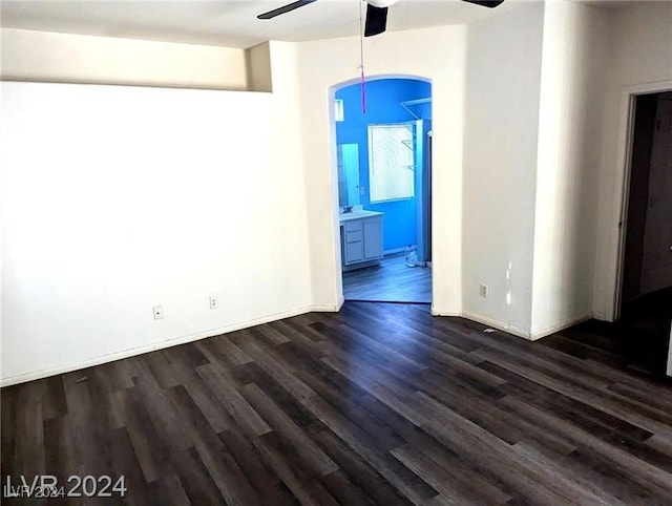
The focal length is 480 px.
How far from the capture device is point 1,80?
12.0 feet

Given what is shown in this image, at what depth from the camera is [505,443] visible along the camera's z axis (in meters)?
2.73

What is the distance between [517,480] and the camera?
7.99 feet

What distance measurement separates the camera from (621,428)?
283cm

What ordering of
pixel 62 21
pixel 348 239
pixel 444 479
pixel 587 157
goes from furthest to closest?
pixel 348 239 → pixel 587 157 → pixel 62 21 → pixel 444 479

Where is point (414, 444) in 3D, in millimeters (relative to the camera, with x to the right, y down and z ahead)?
(447, 1095, 2762)

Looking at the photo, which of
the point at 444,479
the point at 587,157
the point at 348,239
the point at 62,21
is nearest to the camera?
the point at 444,479

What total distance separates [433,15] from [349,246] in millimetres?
3464

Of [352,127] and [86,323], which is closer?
[86,323]

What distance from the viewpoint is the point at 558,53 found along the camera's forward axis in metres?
3.68

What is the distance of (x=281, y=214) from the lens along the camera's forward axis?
186 inches

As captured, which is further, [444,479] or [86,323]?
[86,323]

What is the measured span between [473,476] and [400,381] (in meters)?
1.07

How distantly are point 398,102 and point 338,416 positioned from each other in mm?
5636

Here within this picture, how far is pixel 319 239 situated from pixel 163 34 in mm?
2279

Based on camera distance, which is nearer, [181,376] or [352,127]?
[181,376]

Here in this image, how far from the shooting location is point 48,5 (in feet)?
10.3

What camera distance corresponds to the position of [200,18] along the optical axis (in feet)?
11.7

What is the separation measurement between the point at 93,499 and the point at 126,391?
3.84ft

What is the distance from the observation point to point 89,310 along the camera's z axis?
12.8 ft

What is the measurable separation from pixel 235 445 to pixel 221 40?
337 cm

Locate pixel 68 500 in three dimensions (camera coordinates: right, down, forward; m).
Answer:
(-1.34, 1.24, 2.43)

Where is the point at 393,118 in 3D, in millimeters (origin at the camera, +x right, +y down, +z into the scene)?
(884, -2084, 7465)
